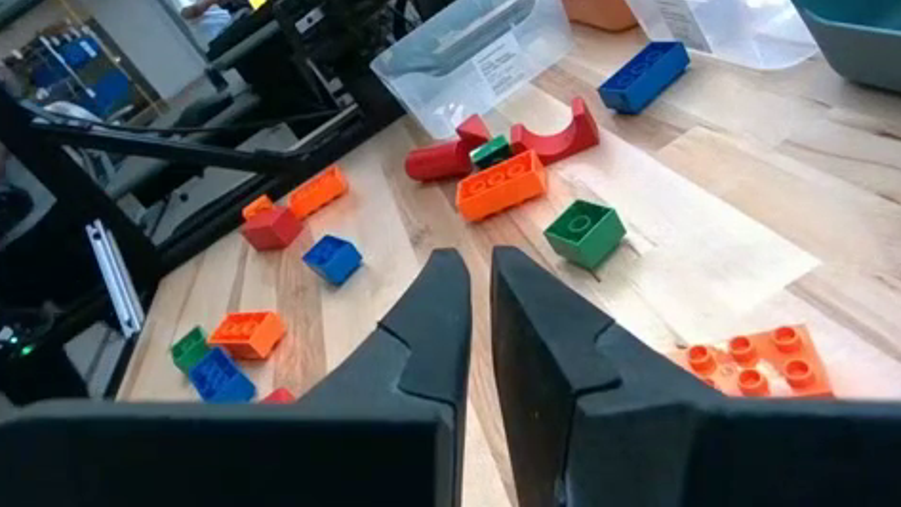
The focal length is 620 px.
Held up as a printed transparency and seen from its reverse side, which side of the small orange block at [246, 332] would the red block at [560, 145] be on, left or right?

left

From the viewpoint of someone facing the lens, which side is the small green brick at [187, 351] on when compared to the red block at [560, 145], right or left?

right

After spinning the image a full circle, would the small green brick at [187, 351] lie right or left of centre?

left

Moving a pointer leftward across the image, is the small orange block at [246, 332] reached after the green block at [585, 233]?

yes

